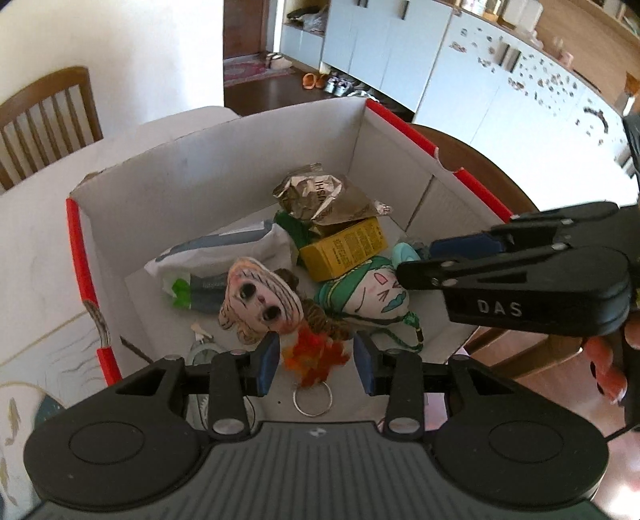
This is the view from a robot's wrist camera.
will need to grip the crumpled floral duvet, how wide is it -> crumpled floral duvet not found
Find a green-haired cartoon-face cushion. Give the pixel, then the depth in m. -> (366, 292), 0.210 metres
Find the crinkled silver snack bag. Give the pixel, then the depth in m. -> (320, 196), 0.225 metres
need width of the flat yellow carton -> 0.030 metres
